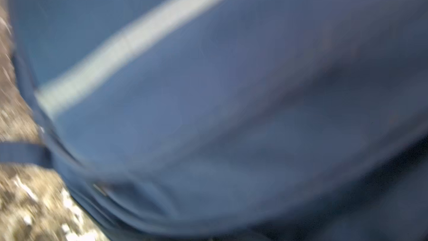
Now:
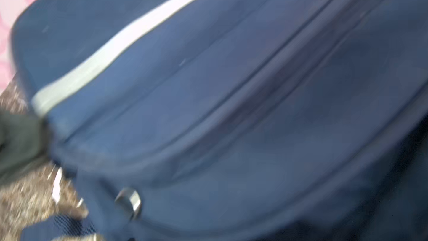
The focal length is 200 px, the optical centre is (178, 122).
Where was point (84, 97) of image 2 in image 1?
moved
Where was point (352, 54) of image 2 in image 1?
moved
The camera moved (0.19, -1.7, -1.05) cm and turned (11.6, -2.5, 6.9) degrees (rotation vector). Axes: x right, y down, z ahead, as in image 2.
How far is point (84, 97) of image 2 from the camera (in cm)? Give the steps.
Match in image 1: it moved, so can't triangulate
Estimated depth ~ 8.7 cm
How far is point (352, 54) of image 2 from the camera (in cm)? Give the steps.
Match in image 1: it moved, so can't triangulate
Estimated depth ~ 8.0 cm
